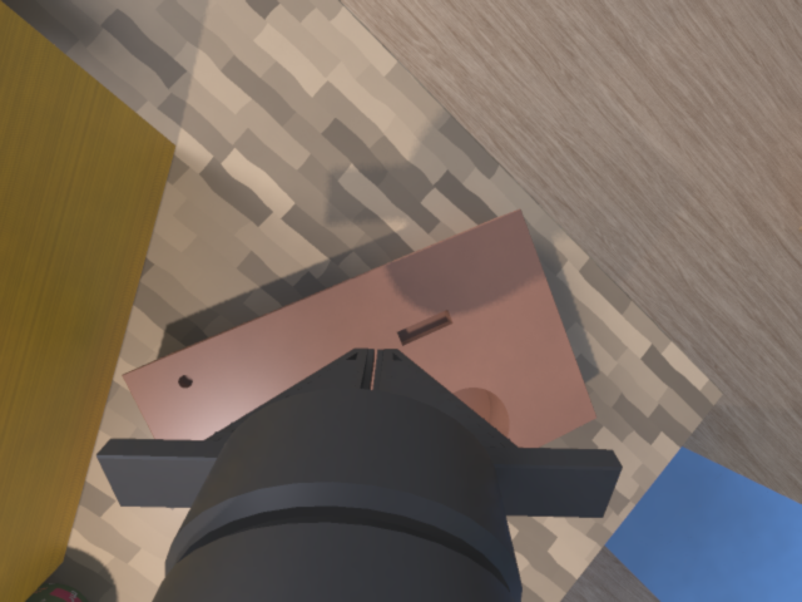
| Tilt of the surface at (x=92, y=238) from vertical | 0 degrees |
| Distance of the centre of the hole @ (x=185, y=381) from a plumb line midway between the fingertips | 0.09 m |
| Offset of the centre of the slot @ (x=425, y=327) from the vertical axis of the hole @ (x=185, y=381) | 0.12 m |
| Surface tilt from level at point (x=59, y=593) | 72 degrees |
